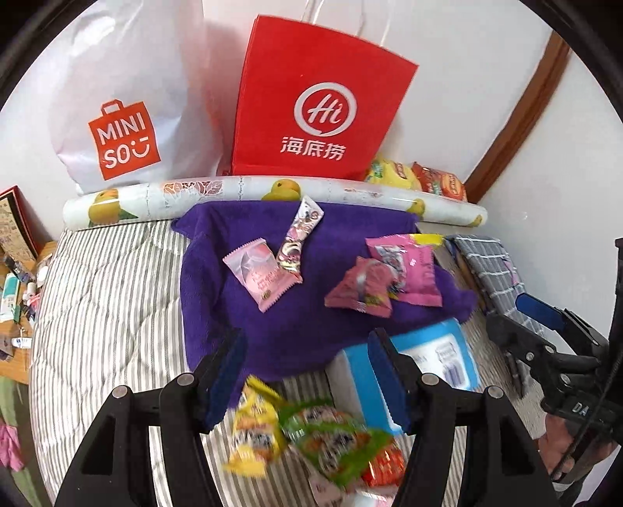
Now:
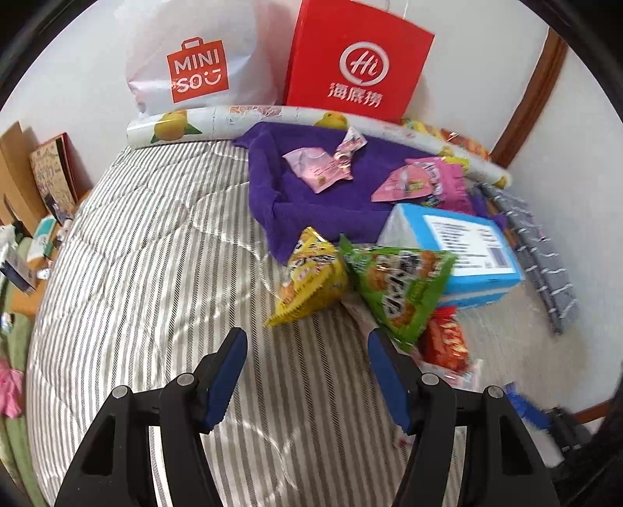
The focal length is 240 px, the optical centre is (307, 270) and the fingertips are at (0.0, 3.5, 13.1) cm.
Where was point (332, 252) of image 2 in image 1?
[272, 423]
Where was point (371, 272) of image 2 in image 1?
[308, 442]
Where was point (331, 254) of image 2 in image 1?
[270, 430]
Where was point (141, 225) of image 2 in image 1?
[94, 355]
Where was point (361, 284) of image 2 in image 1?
[301, 445]
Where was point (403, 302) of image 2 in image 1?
[337, 464]
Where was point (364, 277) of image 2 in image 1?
[301, 444]
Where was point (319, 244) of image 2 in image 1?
[261, 405]
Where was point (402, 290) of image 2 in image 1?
[336, 457]
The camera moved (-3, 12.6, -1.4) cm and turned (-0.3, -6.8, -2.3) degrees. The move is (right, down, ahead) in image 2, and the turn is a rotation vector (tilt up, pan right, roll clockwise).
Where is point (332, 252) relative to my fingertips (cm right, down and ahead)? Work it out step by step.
In image 1: (272, 423)
Lens distortion: too large to triangulate
Estimated depth ≈ 16.4 cm
Right of the camera = (x − centre x) × depth / focal length = (332 − 307) × 16.4 / 240 = 1.7 cm
Down from the camera = (y − centre y) × depth / focal length = (252 − 270) × 16.4 / 240 = -1.2 cm
From the fingertips = (right, down, depth) − fingertips = (1.7, -1.2, 16.4) − (0.0, 3.5, 13.1) = (1.7, -4.7, 3.3) cm
Is that point where the fingertips would close? no
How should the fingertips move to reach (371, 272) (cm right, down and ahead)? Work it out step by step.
In image 1: (308, 442)
Lens distortion: too large to triangulate
Estimated depth ≈ 15.5 cm
Right of the camera ≈ 4.3 cm
Down from the camera ≈ 0.1 cm
From the fingertips = (right, down, depth) − fingertips = (4.3, 0.1, 15.5) − (0.0, 3.5, 13.1) = (4.3, -3.4, 2.4) cm
Is that point where the fingertips would close? no
